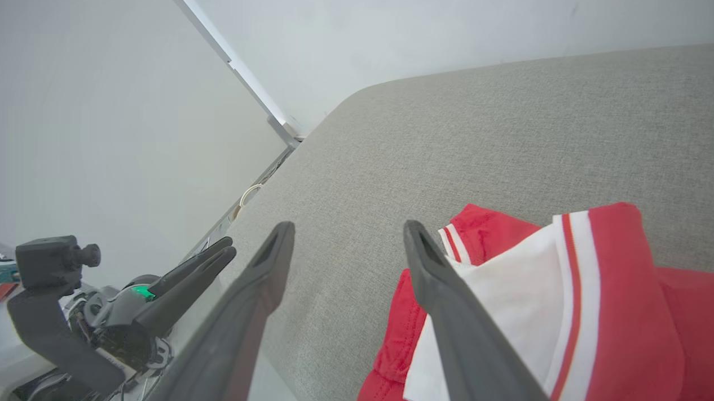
i need the depth for the spot at pixel (373, 157)
It's roughly 0.396 m from the lens.

Which of the spot at pixel (375, 108) and the spot at pixel (104, 325) is the camera farther from?
The spot at pixel (375, 108) is farther.

Estimate the camera's range to the spot at pixel (243, 223).
It's 0.513 m away.

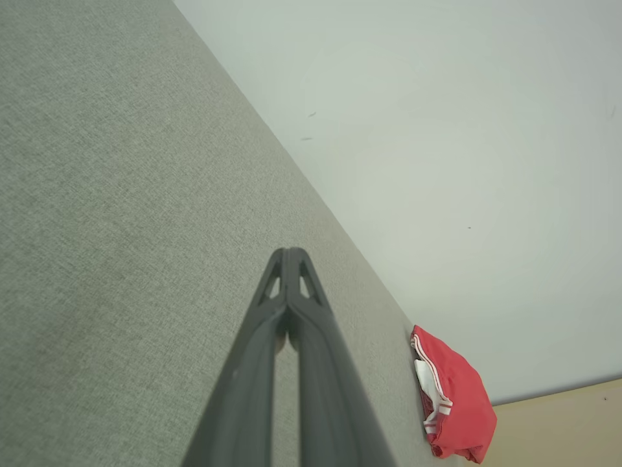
i need the depth for the spot at pixel (132, 109)
It's roughly 0.221 m from the lens.

Which of the spot at pixel (118, 183) and the spot at pixel (435, 327) is the camera farther from?
The spot at pixel (435, 327) is farther.

Estimate the camera's range to the spot at pixel (3, 193).
It's 0.134 m away.

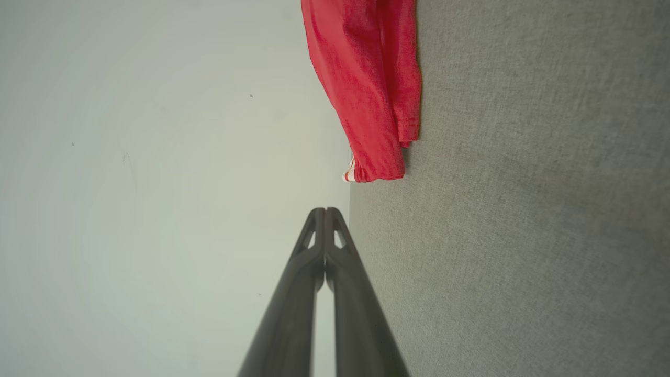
i need the depth for the spot at pixel (590, 133)
It's roughly 0.091 m from the lens.

Estimate the camera's range to the spot at pixel (555, 31).
It's 0.098 m away.

